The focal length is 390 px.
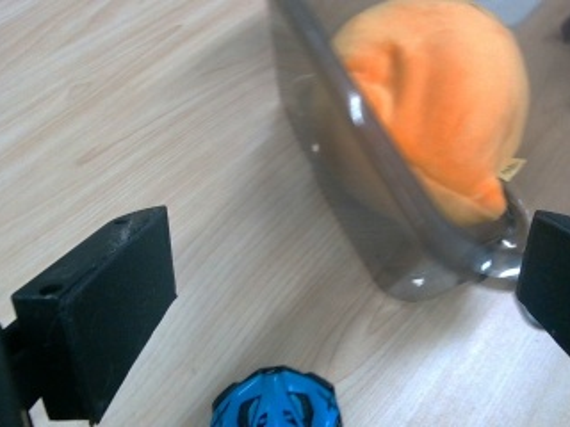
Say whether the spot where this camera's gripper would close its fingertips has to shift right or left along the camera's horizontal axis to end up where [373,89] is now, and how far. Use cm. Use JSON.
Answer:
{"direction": "right", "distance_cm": 2.7}

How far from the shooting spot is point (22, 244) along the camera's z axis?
0.257 m

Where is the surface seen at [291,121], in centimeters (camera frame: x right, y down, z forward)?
(0.5, -6.9, 29.2)

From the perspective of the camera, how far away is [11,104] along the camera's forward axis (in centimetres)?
30.6

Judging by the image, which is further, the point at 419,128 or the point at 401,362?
the point at 401,362

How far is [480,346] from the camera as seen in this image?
0.227 meters

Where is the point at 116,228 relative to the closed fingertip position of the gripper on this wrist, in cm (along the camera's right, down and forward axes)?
(-5.4, -0.4, -2.6)

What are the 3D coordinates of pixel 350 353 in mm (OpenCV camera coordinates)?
(39, 83, 227)

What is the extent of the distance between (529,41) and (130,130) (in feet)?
1.156

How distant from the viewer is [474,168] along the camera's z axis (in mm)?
183

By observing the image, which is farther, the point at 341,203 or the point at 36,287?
the point at 341,203

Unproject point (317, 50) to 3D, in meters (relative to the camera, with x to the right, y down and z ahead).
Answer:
(0.015, -0.075, 0.177)

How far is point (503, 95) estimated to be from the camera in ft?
0.601

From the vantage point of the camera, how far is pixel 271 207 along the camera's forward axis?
0.876ft

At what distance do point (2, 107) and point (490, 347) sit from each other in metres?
0.383

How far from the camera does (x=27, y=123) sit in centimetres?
29.8

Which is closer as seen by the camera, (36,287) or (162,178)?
(36,287)

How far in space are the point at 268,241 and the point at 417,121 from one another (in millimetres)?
123

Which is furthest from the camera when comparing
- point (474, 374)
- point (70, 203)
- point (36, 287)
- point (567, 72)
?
point (567, 72)

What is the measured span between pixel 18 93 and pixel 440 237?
328 millimetres

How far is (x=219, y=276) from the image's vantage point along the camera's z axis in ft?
0.810

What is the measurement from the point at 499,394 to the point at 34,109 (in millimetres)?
374

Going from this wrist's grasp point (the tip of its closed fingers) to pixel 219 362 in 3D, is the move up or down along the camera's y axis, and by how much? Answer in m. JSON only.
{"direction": "down", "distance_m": 0.078}

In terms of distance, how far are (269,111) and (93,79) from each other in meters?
0.144

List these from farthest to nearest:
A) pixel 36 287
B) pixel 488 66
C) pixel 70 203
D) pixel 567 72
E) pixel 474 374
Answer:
pixel 567 72 > pixel 70 203 > pixel 474 374 > pixel 488 66 > pixel 36 287

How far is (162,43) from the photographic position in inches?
13.13

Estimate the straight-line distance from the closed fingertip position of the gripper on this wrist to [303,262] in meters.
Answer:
0.140
